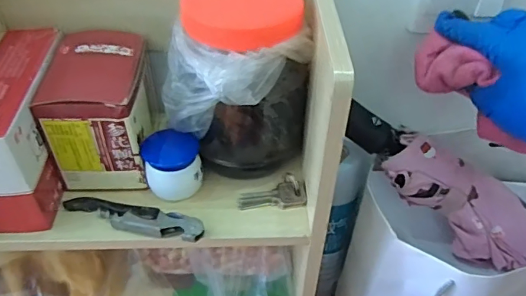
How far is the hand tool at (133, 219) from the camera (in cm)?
37.5
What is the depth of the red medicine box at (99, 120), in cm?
39.8
